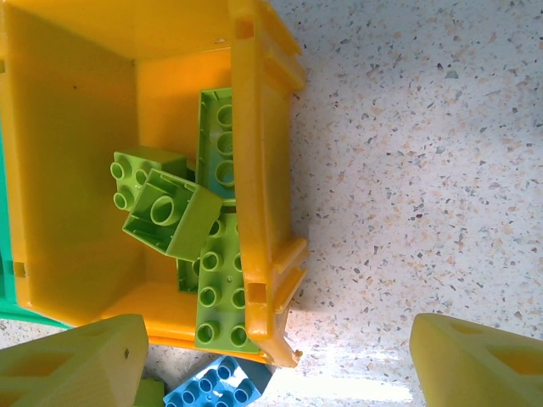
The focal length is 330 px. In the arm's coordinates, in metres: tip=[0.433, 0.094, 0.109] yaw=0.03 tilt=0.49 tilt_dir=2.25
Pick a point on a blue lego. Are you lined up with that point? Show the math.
Blue lego: at (232, 381)
Going straight down, the gripper lands at: (330, 257)
Offset right in the picture: about -0.054 m
Offset up in the picture: about -0.074 m
Picture right, in the arm's axes = (cos(yaw), sin(yaw)) = (cos(0.03), sin(0.03)) = (1.000, 0.030)
Picture up, in the arm's axes = (-sin(yaw), cos(yaw)) = (-0.030, 1.000)
Move = offset right * picture right + offset up * picture up = -0.054 * (1.000, 0.030) + (-0.074) * (-0.030, 1.000) = (-0.052, -0.076) m
Goal = tip + move = (0.433, 0.094) + (-0.052, -0.076) = (0.381, 0.018) m
Distance to move = sqrt((-0.052)^2 + (-0.076)^2) = 0.092 m
Lined up (within 0.02 m)? 0.092 >= 0.02, so no
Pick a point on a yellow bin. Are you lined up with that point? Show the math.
Yellow bin: at (103, 76)
Going straight down, the gripper lands at: (330, 257)
Offset right in the picture: about -0.121 m
Offset up in the picture: about 0.101 m
Picture right, in the arm's axes = (cos(yaw), sin(yaw)) = (cos(0.03), sin(0.03)) = (1.000, 0.030)
Picture up, in the arm's axes = (-sin(yaw), cos(yaw)) = (-0.030, 1.000)
Move = offset right * picture right + offset up * picture up = -0.121 * (1.000, 0.030) + 0.101 * (-0.030, 1.000) = (-0.124, 0.097) m
Goal = tip + move = (0.433, 0.094) + (-0.124, 0.097) = (0.309, 0.191) m
Distance to move = sqrt((-0.124)^2 + 0.097^2) = 0.157 m
Lined up (within 0.02 m)? 0.157 >= 0.02, so no
